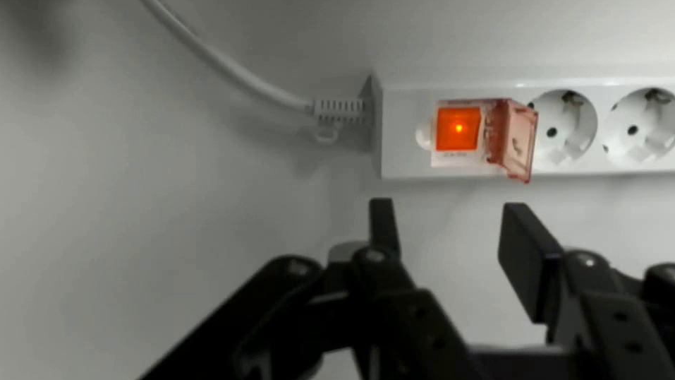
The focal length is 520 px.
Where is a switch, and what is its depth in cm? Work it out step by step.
Position in the image: (458, 130)
Edges: (435, 129), (479, 129)
Span in pixels = 479 - 435 = 44 px
Actual span ≈ 2.2 cm
Distance from the camera = focal length × actual span / span in pixels = 520 × 2.2 / 44 = 26.0 cm
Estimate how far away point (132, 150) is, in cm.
28.5
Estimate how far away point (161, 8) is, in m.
0.246
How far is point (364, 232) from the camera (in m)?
0.313
